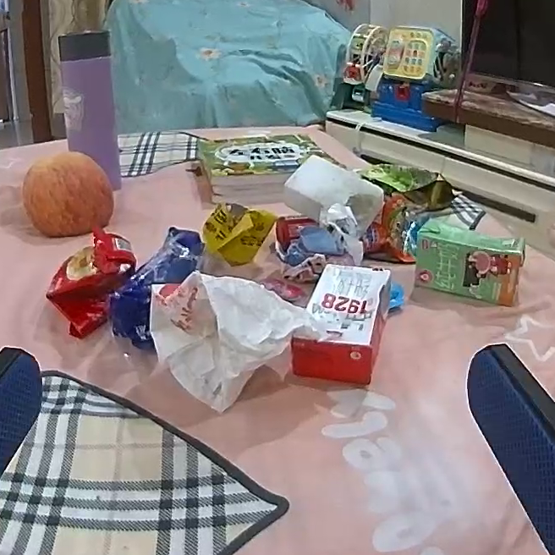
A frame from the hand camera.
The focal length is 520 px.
Query: In a Cartesian frame with y pointing up over the image, would subtracting the y of the white packet at (216, 330) from the y of the yellow wrapper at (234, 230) give a positive or negative number?
Result: positive
Query: Under the convention that brightness falls off with distance from the lens in a depth image, which object shows up more brightly, the white packet at (216, 330) or the yellow wrapper?
Result: the white packet
Query: Applying a synthetic depth-of-field filter focused right near the lens, which would lose more detail, the white packet at (216, 330) or the yellow wrapper?
Result: the yellow wrapper
